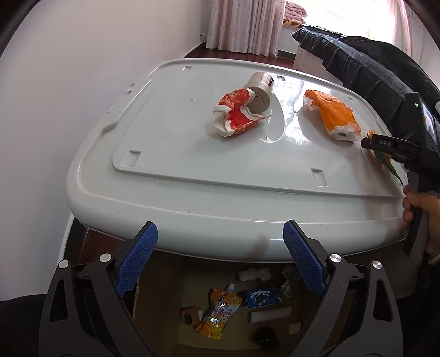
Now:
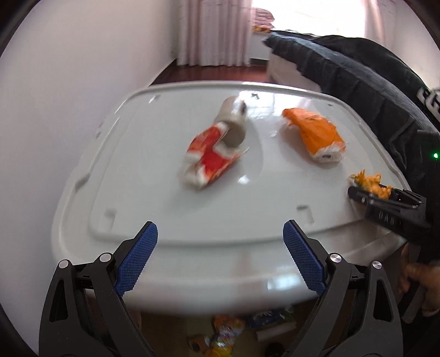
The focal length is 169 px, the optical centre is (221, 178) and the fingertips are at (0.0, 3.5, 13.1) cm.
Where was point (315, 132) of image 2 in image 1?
[333, 111]
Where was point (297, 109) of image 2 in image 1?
[319, 91]
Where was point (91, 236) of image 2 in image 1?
[111, 170]
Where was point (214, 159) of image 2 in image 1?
[240, 117]
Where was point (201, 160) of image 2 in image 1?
[228, 115]
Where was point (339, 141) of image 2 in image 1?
[354, 123]
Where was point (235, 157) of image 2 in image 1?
[259, 119]
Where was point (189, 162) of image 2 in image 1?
[219, 113]
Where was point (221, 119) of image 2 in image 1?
[250, 86]
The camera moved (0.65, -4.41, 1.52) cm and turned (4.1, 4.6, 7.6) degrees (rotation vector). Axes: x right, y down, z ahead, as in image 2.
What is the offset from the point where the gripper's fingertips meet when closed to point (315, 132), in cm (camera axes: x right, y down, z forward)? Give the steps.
Match in image 1: (333, 111)
Lens distortion: too large to triangulate
Depth ≈ 21.6 cm
Right of the camera ≈ 14.0 cm
Down from the camera ≈ -6.9 cm
From the fingertips = (right, down, depth) - fingertips = (14.0, -6.9, 21.6) - (0.0, 3.5, 13.1) = (14.0, -10.4, 8.5) cm
Would closing now pinch that exact spot? no
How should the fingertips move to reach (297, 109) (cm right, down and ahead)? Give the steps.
Match in image 1: (319, 91)
Lens distortion: too large to triangulate
Depth ≈ 25.3 cm
Right of the camera ≈ 13.1 cm
Down from the camera ≈ -12.0 cm
From the fingertips = (right, down, depth) - fingertips = (13.1, -12.0, 25.3) - (0.0, 3.5, 13.1) = (13.1, -15.5, 12.2) cm
Would closing now pinch that exact spot? no
